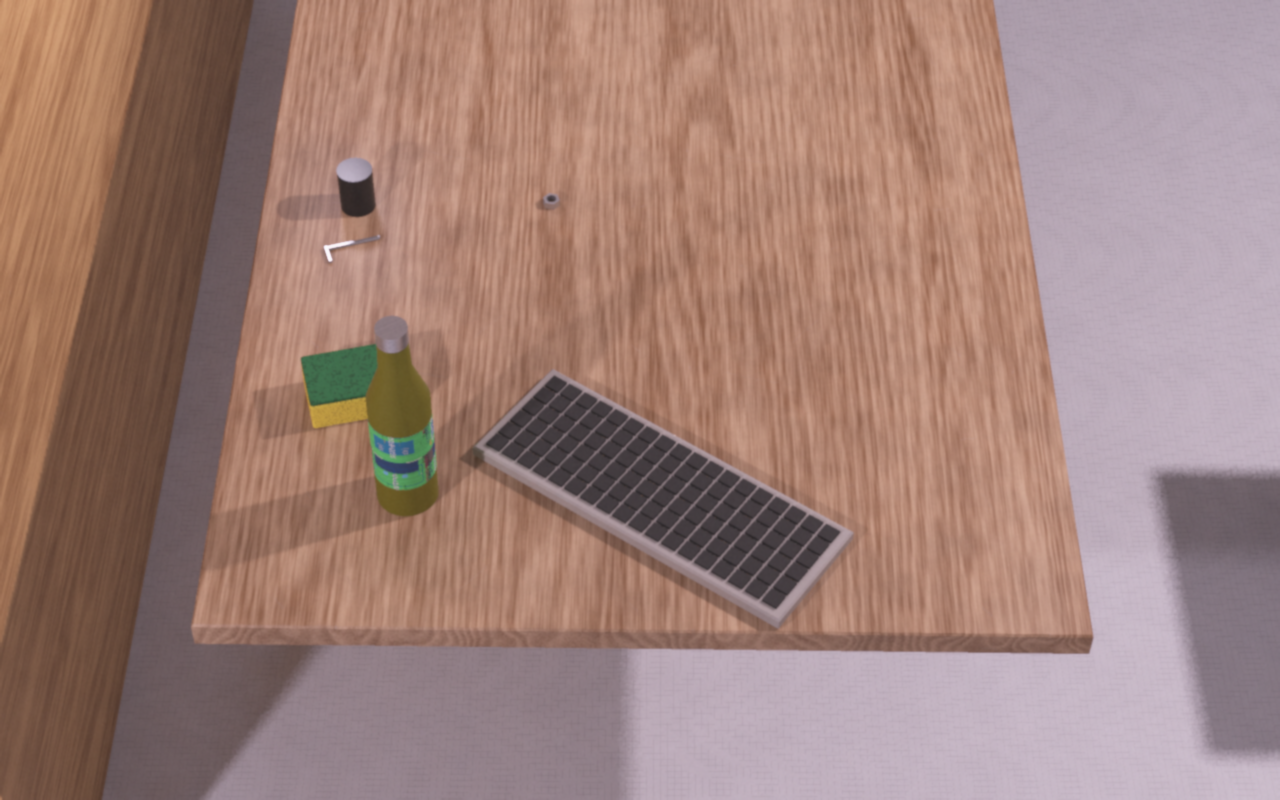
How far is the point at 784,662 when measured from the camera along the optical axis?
9.412ft

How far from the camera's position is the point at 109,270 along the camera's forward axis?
2.727 metres

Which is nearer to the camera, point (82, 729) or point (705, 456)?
point (705, 456)

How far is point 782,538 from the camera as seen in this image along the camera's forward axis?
6.995 ft

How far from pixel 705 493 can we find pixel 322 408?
387mm

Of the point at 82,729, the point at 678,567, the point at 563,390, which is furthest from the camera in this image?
the point at 82,729

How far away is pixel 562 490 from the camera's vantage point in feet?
7.125

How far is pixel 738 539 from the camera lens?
2.131m

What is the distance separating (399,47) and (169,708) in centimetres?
87.0

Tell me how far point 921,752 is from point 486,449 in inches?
33.60

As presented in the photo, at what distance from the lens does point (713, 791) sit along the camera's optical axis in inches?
107.90

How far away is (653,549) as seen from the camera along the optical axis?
2127 mm

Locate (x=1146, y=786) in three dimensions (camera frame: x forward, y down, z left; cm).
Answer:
(275.3, 47.1, -61.8)

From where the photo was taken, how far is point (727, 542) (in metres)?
2.131

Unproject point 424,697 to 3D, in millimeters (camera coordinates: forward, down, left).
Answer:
(2826, 372, 270)

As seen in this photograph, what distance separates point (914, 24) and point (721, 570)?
864 mm

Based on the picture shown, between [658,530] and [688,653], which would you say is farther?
[688,653]
